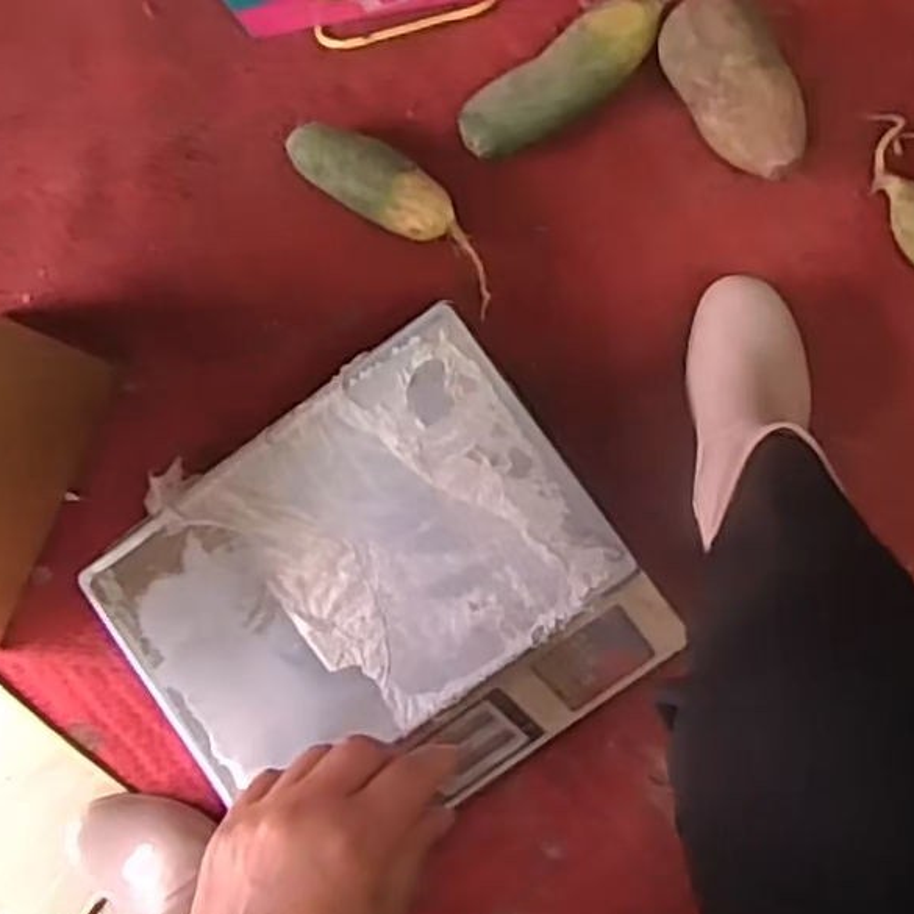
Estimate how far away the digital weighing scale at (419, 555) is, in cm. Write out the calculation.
Endpoints: (179, 741), (568, 463)
Actual size ~ 35.0 cm
Apparent size = sqrt((568 - 179)**2 + (741 - 463)**2) = 478 px
Focal length ~ 960 px
Distance = focal length * actual size / apparent size = 960 * 35.0 / 478 = 70.3 cm
